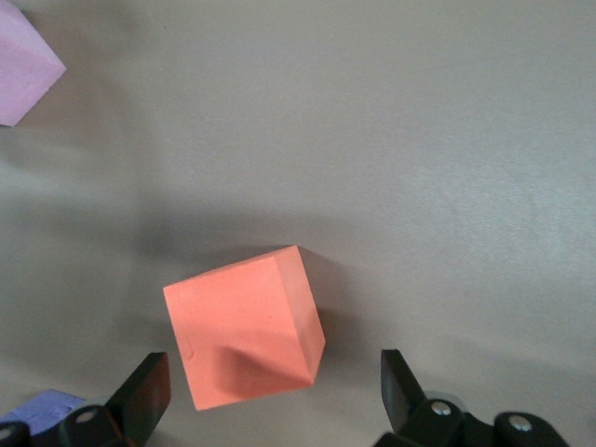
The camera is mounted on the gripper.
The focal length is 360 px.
Operator: If pixels are streamed from the bottom row upward, does the purple block near (30, 65) arrive before the orange block near (245, 318)?
1) no 2) yes
Robot: 1
Operator: If this photo were flipped horizontally, which side would the purple block near (30, 65) be on, left or right?
1) right 2) left
Robot: 1
Operator: To centre the purple block near (30, 65) in the frame, would a left or right pan of the camera help?
1) left 2) right
Robot: 1
